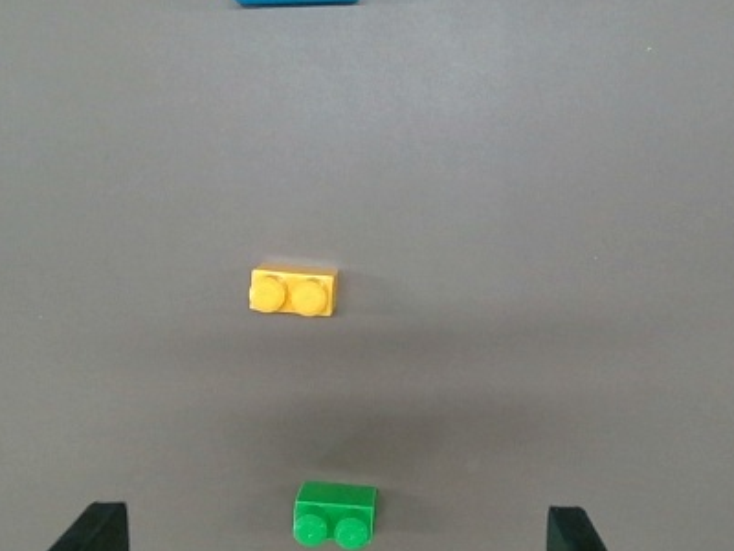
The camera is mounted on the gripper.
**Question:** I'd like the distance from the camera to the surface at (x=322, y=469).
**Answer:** 60.1 cm.

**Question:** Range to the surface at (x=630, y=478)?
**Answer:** 58.7 cm.

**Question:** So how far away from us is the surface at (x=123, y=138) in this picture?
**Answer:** 56.9 cm.

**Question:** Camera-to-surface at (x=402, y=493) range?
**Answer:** 60.0 cm.

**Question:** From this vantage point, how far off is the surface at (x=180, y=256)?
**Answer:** 58.1 cm.

